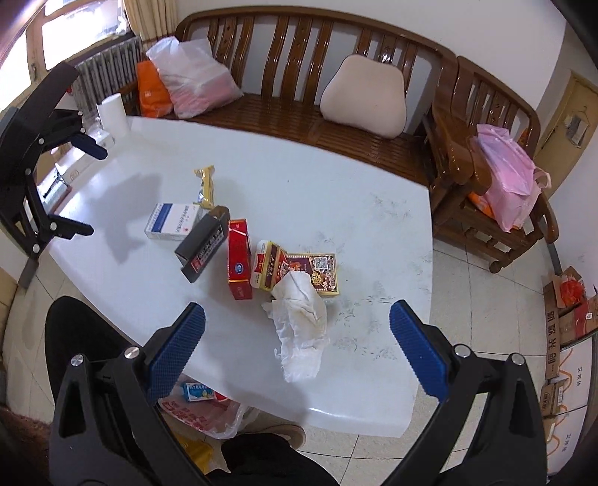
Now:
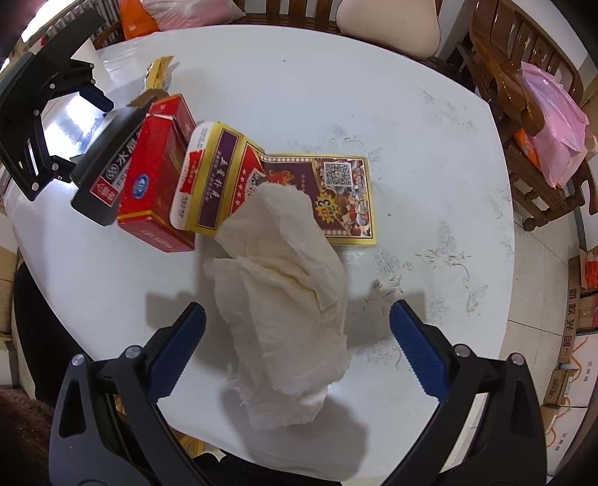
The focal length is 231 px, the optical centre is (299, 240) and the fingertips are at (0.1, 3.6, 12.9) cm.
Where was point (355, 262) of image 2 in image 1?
[330, 303]
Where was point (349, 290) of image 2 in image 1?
[327, 316]
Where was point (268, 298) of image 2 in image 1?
[295, 315]
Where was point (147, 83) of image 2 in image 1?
[204, 191]
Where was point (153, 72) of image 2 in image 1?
[206, 182]
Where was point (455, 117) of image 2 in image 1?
[395, 212]
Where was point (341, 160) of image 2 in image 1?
[322, 256]
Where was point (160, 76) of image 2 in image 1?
[210, 185]
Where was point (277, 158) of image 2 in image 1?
[292, 255]
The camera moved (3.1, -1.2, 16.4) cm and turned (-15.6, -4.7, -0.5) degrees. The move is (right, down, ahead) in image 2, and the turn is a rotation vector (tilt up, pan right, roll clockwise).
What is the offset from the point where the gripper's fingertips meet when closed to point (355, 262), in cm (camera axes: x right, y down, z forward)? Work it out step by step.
Same point in image 1: (330, 303)
Lens distortion: too large to triangulate
Depth by eye ≈ 14.0 cm
Right of the camera = (x - centre x) * depth / focal length = (355 - 299) * 14.0 / 231 = 3.4 cm
Down from the camera = (y - centre y) * depth / focal length = (262 - 240) * 14.0 / 231 = 1.3 cm
Offset = (right, down, depth) - fingertips = (3.4, 1.3, 14.0) - (0.1, 3.6, 12.9) = (3.3, -2.3, 1.1) cm
Between the fingers? no
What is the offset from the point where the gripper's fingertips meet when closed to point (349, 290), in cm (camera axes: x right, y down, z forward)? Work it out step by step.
Same point in image 1: (327, 316)
Lens distortion: too large to triangulate
Depth by eye ≈ 13.5 cm
Right of the camera = (x - centre x) * depth / focal length = (349 - 299) * 13.5 / 231 = 2.9 cm
Down from the camera = (y - centre y) * depth / focal length = (290 - 240) * 13.5 / 231 = 2.9 cm
Offset = (right, down, depth) - fingertips = (2.9, 2.9, 13.5) - (0.1, 3.6, 12.9) = (2.8, -0.7, 0.6) cm
Between the fingers? maybe
